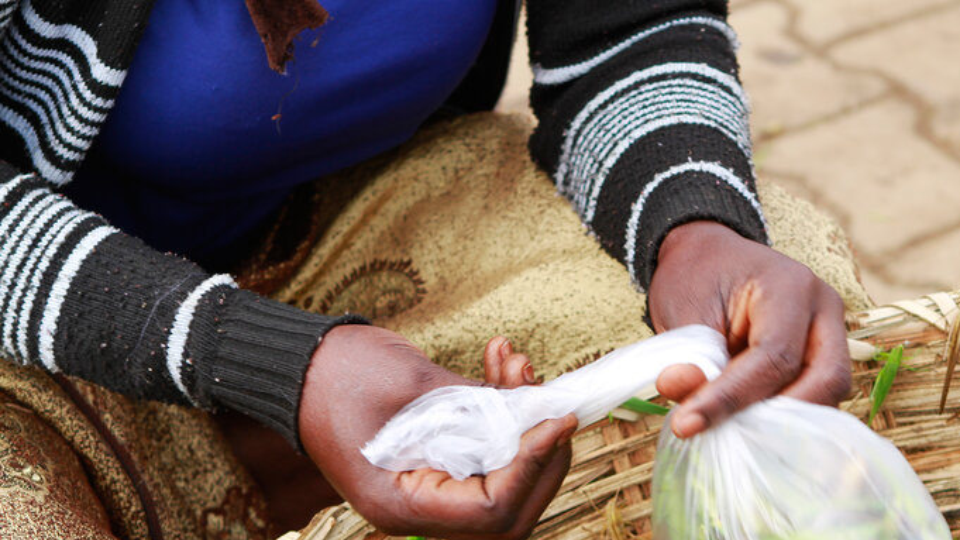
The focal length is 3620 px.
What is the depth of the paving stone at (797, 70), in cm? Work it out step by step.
Edges: (742, 80), (881, 81)
True size ≈ 11.1 cm
Size in the image = √((881 - 742)² + (81 - 80)²) = 139 px
Distance = focal length · true size / size in the image = 3620 · 11.1 / 139 = 289.1 cm
